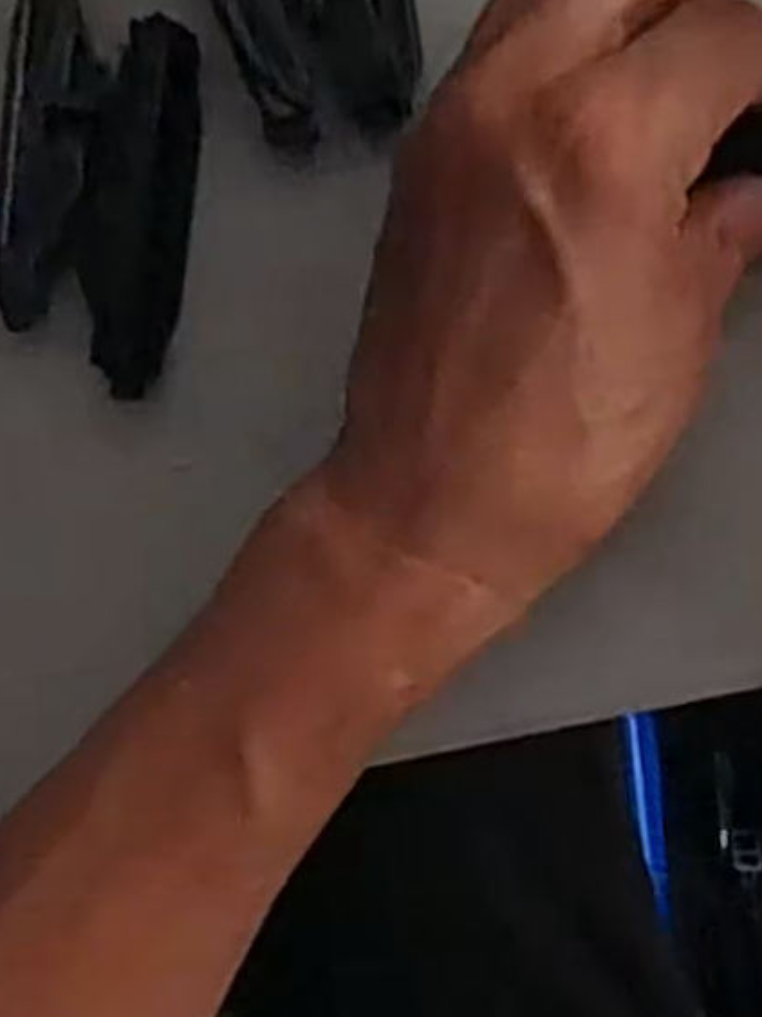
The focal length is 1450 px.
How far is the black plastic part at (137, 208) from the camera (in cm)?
31.8
